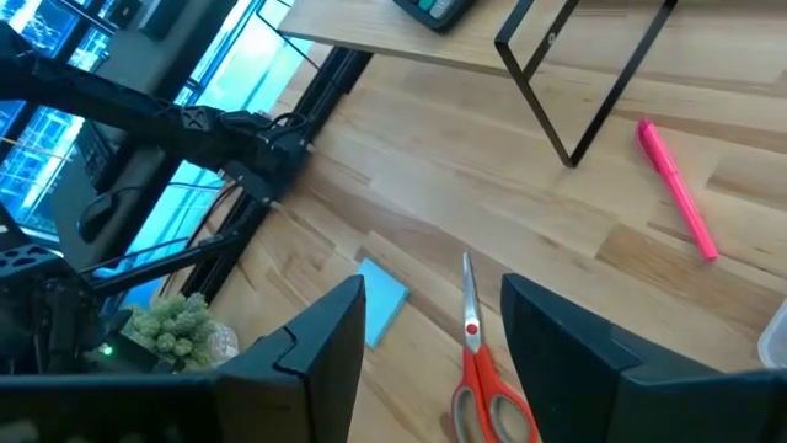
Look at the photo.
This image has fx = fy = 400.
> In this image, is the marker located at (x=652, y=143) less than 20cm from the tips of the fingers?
no
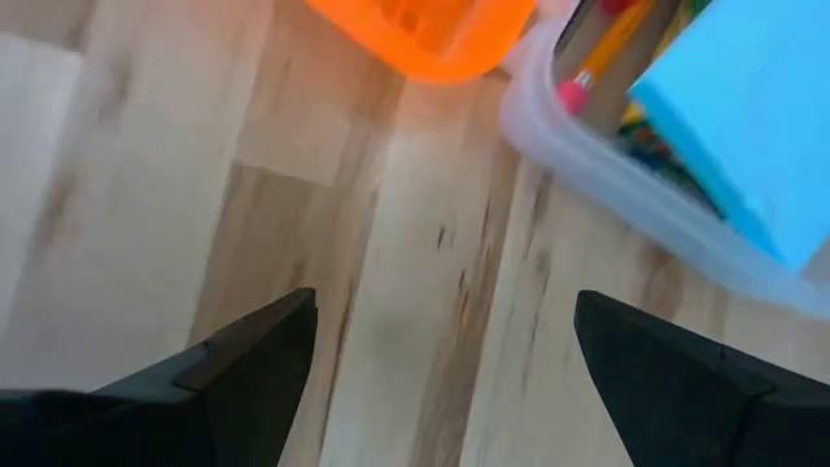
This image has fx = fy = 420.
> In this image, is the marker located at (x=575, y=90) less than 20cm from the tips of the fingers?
yes
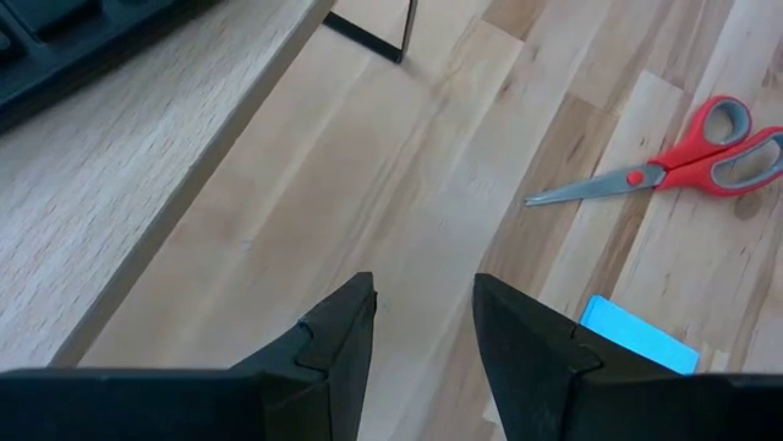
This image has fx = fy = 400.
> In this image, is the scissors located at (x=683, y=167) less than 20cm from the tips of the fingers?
no
